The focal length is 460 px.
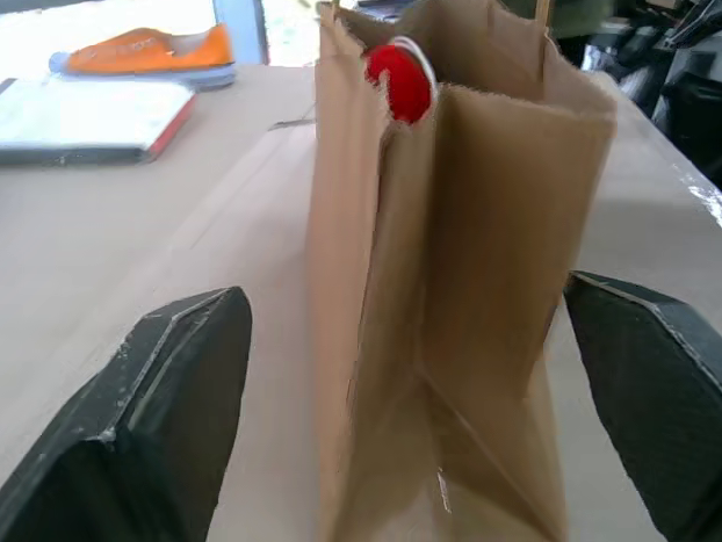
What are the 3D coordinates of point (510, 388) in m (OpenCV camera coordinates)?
(0.037, 0.029, 0.116)

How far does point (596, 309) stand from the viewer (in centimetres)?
8.8

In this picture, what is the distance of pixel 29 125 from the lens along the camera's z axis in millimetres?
453

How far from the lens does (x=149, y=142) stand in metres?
0.427

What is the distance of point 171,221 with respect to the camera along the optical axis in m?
0.344

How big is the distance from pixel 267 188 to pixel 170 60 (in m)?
0.374

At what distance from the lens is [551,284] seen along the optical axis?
9.3cm

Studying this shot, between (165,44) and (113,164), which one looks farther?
(165,44)

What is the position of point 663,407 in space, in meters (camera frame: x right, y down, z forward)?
(0.045, 0.020, 0.068)

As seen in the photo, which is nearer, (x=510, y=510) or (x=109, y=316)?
(x=510, y=510)

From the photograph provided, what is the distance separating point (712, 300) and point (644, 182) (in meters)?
0.168

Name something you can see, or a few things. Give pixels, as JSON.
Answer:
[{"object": "narrow end panel", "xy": [475, 281]}]

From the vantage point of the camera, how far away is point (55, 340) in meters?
0.244

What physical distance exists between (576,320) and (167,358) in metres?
0.077

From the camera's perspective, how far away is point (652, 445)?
70 millimetres

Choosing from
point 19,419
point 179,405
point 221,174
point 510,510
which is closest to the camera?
point 179,405

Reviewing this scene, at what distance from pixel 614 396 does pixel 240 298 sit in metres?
0.072

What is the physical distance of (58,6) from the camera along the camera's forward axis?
789mm
